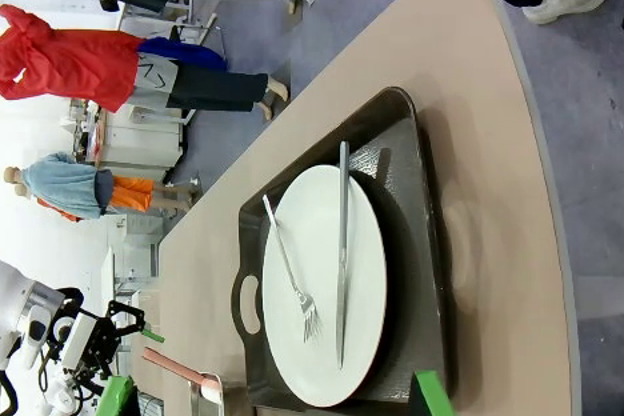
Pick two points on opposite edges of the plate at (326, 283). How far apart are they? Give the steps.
Physical size ~ 25.4 cm
Edge pixels: (317, 406), (330, 167)
Size in pixels = sqrt((330 - 317)**2 + (406 - 167)**2) = 239 px
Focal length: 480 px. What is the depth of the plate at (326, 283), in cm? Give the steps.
Depth = focal length * physical size / size in pixels = 480 * 25.4 / 239 = 51.0 cm
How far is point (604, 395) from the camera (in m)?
0.967
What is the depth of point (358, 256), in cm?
45.9
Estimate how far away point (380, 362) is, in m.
0.443
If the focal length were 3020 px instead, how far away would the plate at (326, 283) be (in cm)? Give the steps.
Depth = focal length * physical size / size in pixels = 3020 * 25.4 / 239 = 321.0 cm
